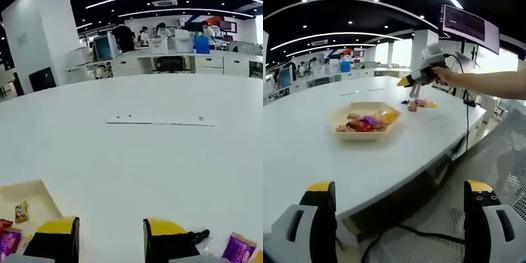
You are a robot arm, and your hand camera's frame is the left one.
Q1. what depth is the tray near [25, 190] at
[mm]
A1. 235 millimetres

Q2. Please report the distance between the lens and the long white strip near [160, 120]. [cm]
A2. 43.4 centimetres

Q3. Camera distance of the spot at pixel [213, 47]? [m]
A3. 4.723 metres

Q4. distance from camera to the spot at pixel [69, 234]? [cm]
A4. 6.9 centimetres

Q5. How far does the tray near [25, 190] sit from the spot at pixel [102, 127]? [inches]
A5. 10.3 inches

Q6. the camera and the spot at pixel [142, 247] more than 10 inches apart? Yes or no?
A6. No

